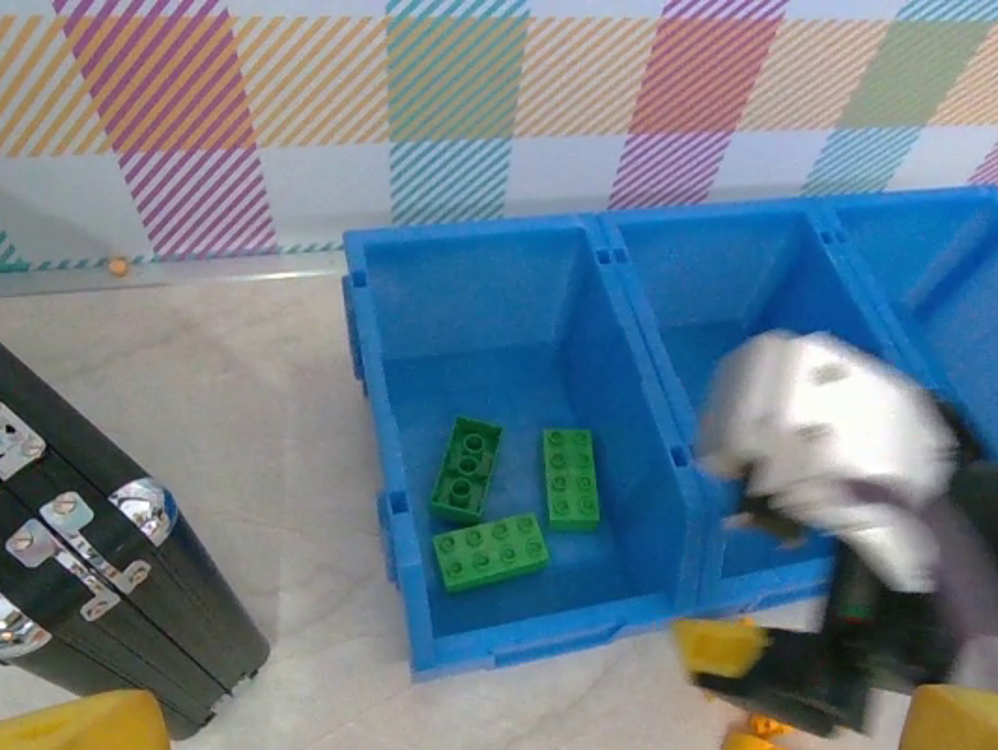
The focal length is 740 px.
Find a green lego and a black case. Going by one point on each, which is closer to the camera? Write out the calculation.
Green lego: at (501, 550), depth ≈ 42.9 cm
Black case: at (77, 578), depth ≈ 20.8 cm
Depths: 20.8 < 42.9
Answer: black case
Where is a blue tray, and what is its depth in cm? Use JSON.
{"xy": [597, 322], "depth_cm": 44.3}
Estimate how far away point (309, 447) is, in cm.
47.1
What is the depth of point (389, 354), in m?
0.496
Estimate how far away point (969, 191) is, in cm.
51.2
